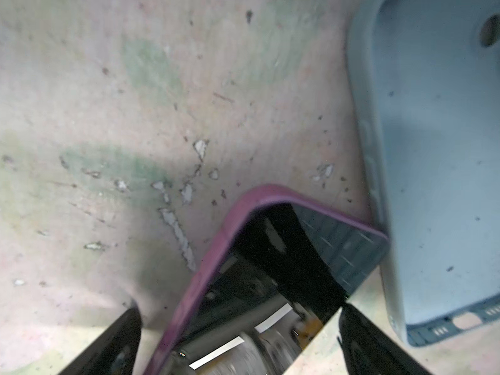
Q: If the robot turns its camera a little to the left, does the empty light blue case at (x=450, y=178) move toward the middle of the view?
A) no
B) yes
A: A
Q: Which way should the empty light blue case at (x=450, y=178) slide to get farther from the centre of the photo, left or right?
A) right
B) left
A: A
